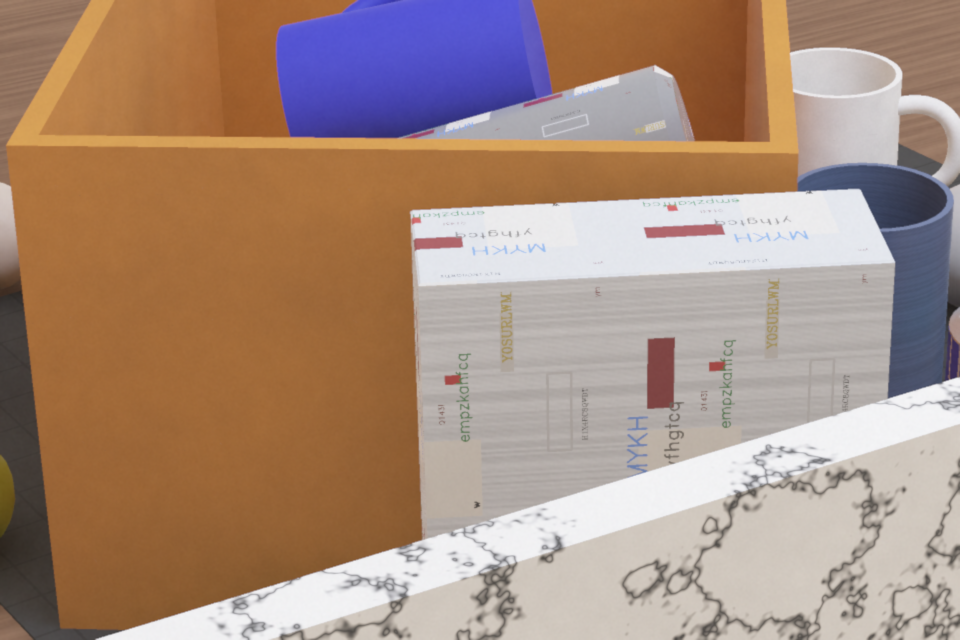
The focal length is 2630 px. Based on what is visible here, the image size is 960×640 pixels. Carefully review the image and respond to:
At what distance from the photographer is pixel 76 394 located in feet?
3.443

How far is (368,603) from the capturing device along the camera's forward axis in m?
0.613

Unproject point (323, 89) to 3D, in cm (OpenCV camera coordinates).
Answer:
(-6.8, -10.0, 114.0)

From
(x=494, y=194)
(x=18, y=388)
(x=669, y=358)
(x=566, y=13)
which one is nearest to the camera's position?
(x=669, y=358)

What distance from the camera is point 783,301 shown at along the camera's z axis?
919 millimetres

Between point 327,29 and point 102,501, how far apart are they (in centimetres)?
23.4

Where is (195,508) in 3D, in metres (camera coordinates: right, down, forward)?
(-0.116, 0.077, 1.070)

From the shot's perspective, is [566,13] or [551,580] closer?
[551,580]

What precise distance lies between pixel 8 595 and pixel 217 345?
0.564ft

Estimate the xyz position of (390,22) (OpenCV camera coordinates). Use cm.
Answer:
(-3.9, -13.0, 114.6)

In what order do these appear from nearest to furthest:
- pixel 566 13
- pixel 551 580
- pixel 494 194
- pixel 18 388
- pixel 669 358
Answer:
1. pixel 551 580
2. pixel 669 358
3. pixel 494 194
4. pixel 18 388
5. pixel 566 13

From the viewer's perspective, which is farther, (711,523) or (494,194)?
(494,194)

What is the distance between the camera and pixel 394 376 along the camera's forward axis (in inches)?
40.74

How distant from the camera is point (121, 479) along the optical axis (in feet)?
3.497

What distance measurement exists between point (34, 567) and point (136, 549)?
3.29 inches

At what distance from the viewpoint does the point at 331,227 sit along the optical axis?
1007mm

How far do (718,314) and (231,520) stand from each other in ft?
0.830

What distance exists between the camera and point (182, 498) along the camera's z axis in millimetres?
1068

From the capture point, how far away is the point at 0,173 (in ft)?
5.013

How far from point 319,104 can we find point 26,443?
0.233 meters

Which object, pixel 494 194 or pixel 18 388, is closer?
pixel 494 194

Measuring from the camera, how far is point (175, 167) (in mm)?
1000

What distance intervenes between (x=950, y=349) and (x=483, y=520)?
23.4 centimetres
